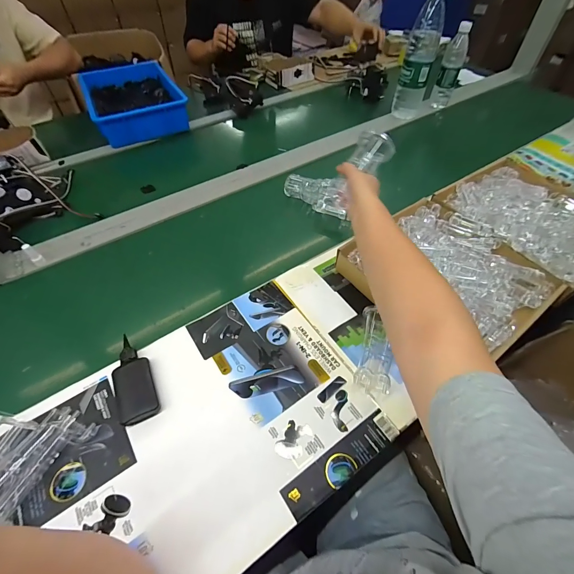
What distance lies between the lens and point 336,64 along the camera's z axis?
53.14 inches

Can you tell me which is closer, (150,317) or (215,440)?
(215,440)

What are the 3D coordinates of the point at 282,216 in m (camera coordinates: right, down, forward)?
(-0.010, -0.178, 0.769)

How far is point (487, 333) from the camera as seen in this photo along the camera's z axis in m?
0.48

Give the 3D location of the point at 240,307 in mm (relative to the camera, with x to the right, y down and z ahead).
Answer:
(-85, 38, 559)

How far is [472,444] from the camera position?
0.708 feet

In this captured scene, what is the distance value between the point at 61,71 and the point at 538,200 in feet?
4.88

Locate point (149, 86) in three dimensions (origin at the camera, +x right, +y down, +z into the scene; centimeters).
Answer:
(-49.3, -72.0, 109.1)

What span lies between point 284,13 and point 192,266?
127.8 cm

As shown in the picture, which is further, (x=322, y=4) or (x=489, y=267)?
(x=322, y=4)

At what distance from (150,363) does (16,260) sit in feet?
1.37

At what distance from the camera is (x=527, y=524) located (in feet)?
0.56

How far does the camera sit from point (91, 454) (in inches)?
16.34

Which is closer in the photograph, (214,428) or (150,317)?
(214,428)

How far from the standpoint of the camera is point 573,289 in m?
0.53

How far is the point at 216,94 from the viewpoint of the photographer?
1085mm

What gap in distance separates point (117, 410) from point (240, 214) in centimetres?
49.8

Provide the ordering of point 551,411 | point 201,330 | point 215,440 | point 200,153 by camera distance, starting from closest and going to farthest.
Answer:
1. point 215,440
2. point 201,330
3. point 551,411
4. point 200,153

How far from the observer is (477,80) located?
126.8 centimetres

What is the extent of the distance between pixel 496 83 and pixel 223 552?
1809 mm

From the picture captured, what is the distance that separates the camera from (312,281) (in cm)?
59.6

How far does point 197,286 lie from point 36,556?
0.59m

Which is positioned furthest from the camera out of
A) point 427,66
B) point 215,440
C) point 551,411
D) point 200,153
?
point 200,153
